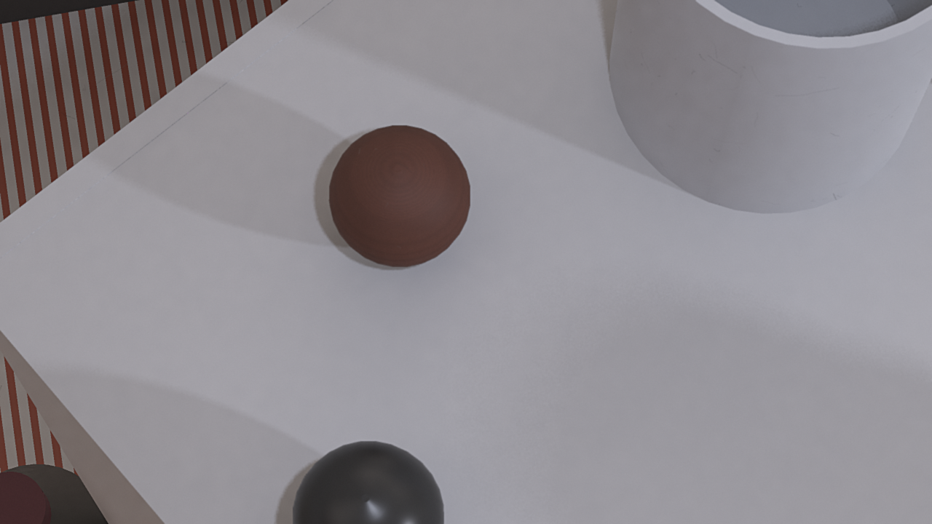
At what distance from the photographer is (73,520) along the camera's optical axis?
3.030 feet

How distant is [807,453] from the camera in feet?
2.080

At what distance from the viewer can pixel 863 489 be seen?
0.631 metres

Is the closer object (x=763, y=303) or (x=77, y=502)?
(x=763, y=303)

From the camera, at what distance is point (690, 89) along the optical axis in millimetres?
602

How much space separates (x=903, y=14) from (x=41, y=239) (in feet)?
0.852

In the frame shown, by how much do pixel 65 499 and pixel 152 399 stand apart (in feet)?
0.993

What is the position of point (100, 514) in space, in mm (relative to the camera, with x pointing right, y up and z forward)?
(-151, -104, 942)

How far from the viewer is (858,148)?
624 mm

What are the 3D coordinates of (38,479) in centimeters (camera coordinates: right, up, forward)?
(-17.4, -8.9, 93.0)

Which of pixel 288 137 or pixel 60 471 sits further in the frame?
pixel 60 471

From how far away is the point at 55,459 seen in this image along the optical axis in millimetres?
1085

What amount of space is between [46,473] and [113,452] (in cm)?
31.8

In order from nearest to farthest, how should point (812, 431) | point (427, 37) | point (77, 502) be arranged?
1. point (812, 431)
2. point (427, 37)
3. point (77, 502)

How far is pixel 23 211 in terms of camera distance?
2.159 feet

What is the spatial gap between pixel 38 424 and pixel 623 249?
509 mm

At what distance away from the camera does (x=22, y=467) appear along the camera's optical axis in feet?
3.118
